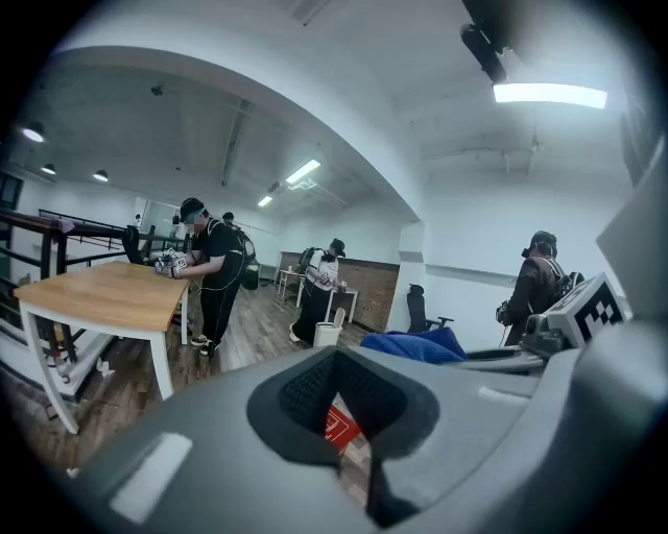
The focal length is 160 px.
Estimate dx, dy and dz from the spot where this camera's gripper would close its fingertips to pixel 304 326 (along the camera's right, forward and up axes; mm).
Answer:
(-430, 1887, -723)

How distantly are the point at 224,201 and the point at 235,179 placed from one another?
90.6 cm

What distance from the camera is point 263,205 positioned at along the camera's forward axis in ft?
17.375

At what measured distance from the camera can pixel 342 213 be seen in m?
3.808

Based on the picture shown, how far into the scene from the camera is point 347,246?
354.3 cm

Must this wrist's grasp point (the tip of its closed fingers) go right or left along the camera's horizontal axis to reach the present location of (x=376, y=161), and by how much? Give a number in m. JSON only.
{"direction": "right", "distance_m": 0.380}

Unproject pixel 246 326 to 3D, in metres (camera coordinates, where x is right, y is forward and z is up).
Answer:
(-1.253, 1.972, -0.823)

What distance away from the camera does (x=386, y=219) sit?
9.537 ft

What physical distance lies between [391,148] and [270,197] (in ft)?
12.503

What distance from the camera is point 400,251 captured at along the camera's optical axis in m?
2.393

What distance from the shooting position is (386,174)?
4.793 feet

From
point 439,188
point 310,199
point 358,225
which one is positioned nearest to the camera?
point 439,188

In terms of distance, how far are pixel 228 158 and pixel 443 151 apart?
4496 mm

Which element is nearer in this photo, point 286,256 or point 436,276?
point 436,276

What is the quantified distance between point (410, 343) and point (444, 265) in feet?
7.778

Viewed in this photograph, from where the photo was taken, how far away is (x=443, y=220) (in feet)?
6.710

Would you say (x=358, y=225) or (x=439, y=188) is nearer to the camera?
(x=439, y=188)

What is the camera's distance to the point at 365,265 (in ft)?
10.573

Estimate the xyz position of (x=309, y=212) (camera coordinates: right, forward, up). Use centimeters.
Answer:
(-86.1, 490.1, 182.5)

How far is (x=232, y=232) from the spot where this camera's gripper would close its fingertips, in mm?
1514

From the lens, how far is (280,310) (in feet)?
10.106

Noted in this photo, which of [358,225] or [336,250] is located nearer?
[336,250]

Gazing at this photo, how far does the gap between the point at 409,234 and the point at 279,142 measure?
2954 mm

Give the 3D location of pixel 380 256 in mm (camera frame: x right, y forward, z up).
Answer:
(835, 2908, 236)

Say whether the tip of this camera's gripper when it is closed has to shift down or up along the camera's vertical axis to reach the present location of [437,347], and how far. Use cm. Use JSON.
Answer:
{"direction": "down", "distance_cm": 2.7}

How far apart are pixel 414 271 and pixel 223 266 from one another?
8.077 ft

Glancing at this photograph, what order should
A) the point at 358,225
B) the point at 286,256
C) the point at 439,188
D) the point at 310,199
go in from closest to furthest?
the point at 439,188, the point at 358,225, the point at 310,199, the point at 286,256
